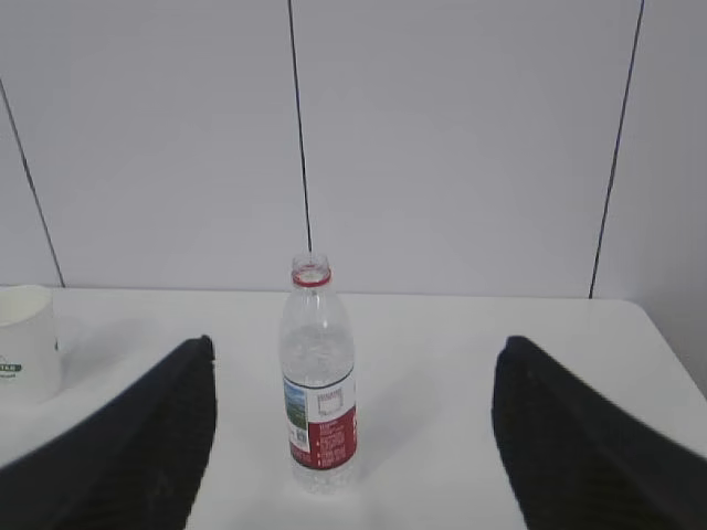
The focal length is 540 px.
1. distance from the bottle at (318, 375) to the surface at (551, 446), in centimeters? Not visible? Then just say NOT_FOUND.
36
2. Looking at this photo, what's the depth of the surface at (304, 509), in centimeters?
48
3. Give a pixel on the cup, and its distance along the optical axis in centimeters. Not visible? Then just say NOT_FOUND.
(25, 341), 58 centimetres
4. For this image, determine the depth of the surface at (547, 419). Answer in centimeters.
9
